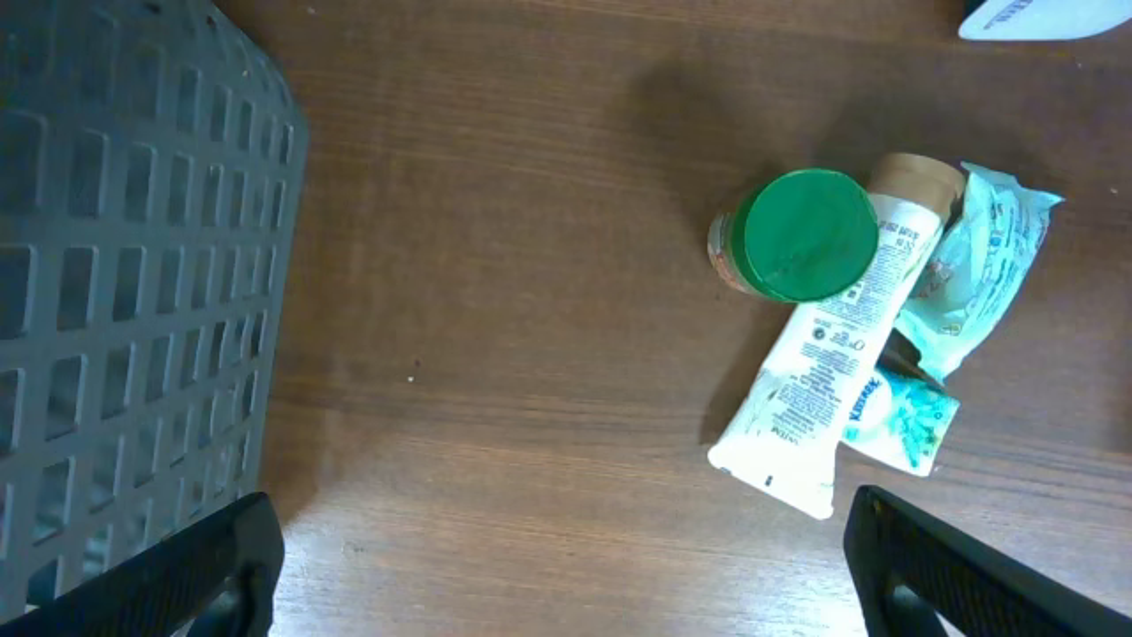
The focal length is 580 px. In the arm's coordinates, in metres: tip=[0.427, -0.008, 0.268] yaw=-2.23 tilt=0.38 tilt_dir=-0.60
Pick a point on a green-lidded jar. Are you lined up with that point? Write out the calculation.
Green-lidded jar: pixel (791, 245)
Spot straight below the gripper: (577, 341)
Gap right in the image ≈ 0.104 m
Gap up in the image ≈ 0.058 m
Image right, in the arm's axes = (cos(yaw), sin(yaw)) = (cos(-2.23), sin(-2.23)) = (-0.612, -0.790)
Image up, in the arm's axes = (-sin(yaw), cos(yaw)) = (0.790, -0.612)
Move = gap right × image right + gap up × image up = 0.104 × (-0.612, -0.790) + 0.058 × (0.790, -0.612) = (-0.018, -0.118) m
Goal = tip + move = (0.427, -0.008) + (-0.018, -0.118) = (0.409, -0.126) m
Length of the move = √((-0.018)² + (-0.118)²) = 0.119 m
Lined up (within 0.02 m)? 0.119 ≥ 0.02, so no
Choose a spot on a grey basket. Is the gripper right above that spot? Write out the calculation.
Grey basket: pixel (154, 126)
Spot straight below the gripper: (577, 341)
Gap right in the image ≈ -0.150 m
Gap up in the image ≈ 0.094 m
Image right, in the arm's axes = (cos(yaw), sin(yaw)) = (cos(-2.23), sin(-2.23)) = (-0.612, -0.790)
Image up, in the arm's axes = (-sin(yaw), cos(yaw)) = (0.790, -0.612)
Move = gap right × image right + gap up × image up = -0.150 × (-0.612, -0.790) + 0.094 × (0.790, -0.612) = (0.166, 0.061) m
Goal = tip + move = (0.427, -0.008) + (0.166, 0.061) = (0.593, 0.053) m
Length of the move = √(0.166² + 0.061²) = 0.177 m
Lined up (within 0.02 m)? 0.177 ≥ 0.02, so no
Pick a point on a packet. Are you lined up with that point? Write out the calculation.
Packet: pixel (980, 262)
Spot straight below the gripper: (577, 341)
Gap right in the image ≈ 0.221 m
Gap up in the image ≈ 0.051 m
Image right, in the arm's axes = (cos(yaw), sin(yaw)) = (cos(-2.23), sin(-2.23)) = (-0.612, -0.790)
Image up, in the arm's axes = (-sin(yaw), cos(yaw)) = (0.790, -0.612)
Move = gap right × image right + gap up × image up = 0.221 × (-0.612, -0.790) + 0.051 × (0.790, -0.612) = (-0.095, -0.206) m
Goal = tip + move = (0.427, -0.008) + (-0.095, -0.206) = (0.332, -0.214) m
Length of the move = √((-0.095)² + (-0.206)²) = 0.227 m
Lined up (within 0.02 m)? 0.227 ≥ 0.02, so no
